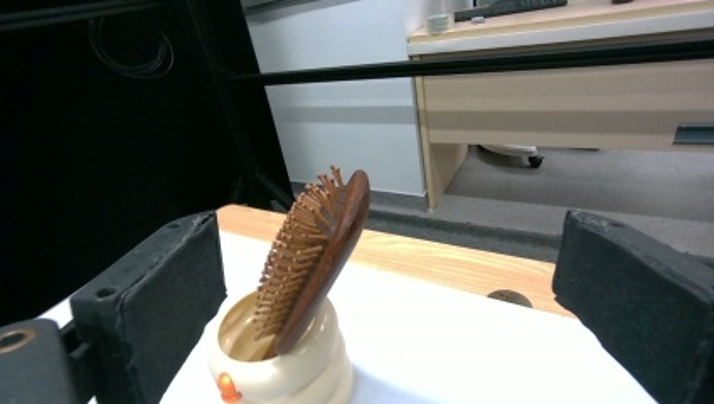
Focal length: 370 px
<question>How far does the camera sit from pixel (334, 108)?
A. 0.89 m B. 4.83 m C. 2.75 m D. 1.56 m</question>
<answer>D. 1.56 m</answer>
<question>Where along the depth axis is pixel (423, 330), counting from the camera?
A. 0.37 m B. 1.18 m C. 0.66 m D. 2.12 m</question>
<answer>A. 0.37 m</answer>
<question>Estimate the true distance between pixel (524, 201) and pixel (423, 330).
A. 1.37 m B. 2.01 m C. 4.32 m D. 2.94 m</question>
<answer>A. 1.37 m</answer>
